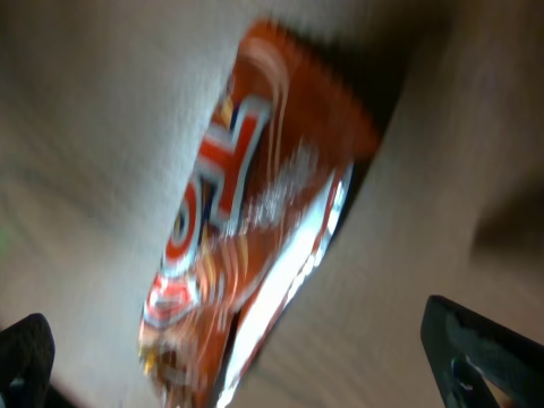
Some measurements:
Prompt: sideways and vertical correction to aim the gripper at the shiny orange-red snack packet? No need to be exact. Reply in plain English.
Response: That's 0.02m right and 0.05m up.

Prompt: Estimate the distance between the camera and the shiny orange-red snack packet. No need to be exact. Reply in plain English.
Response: It's about 0.09m away.

